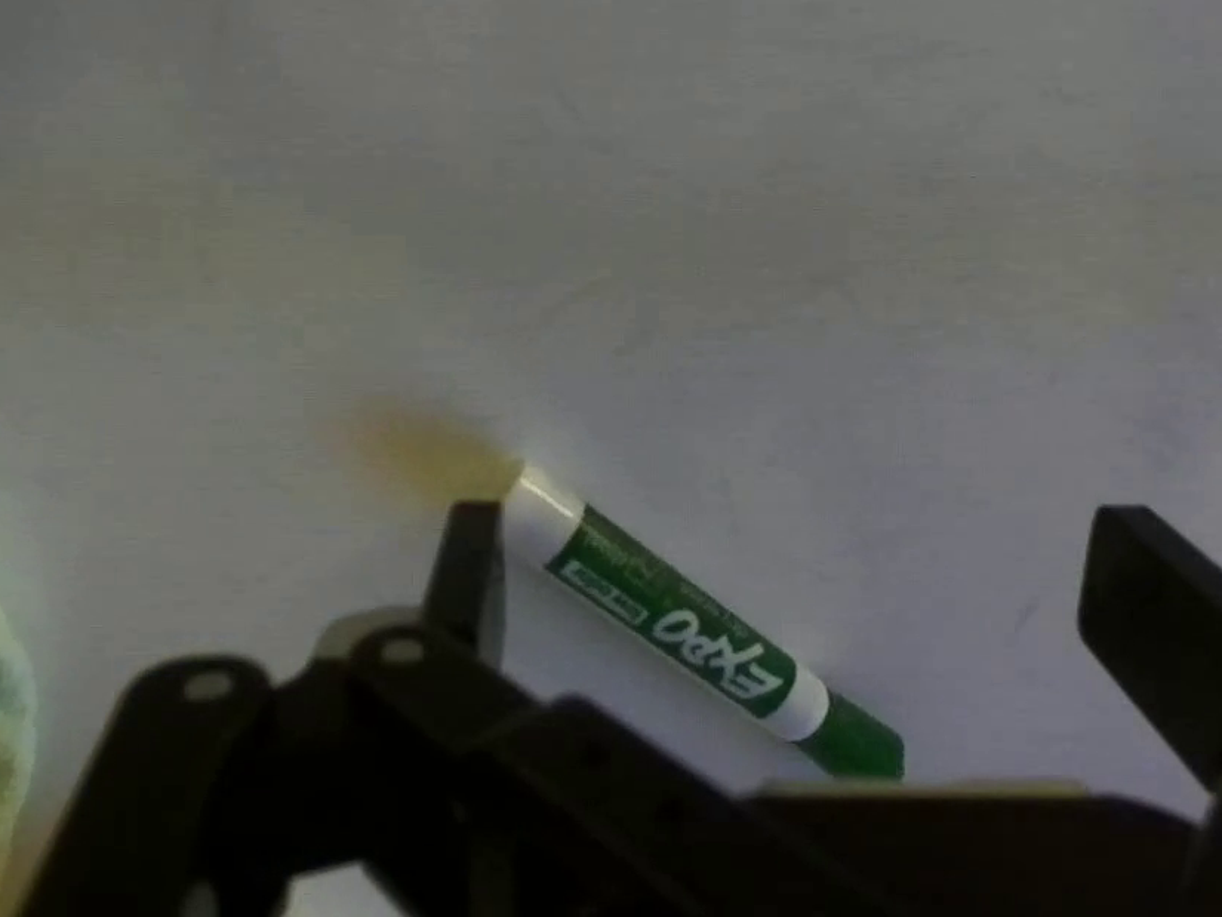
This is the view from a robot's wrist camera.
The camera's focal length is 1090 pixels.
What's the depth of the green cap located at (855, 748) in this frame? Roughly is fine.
26 centimetres.
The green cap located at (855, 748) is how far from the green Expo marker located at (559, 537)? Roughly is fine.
9 centimetres.
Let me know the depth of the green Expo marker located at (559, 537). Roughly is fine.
24 centimetres.
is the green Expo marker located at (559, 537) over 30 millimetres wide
No.
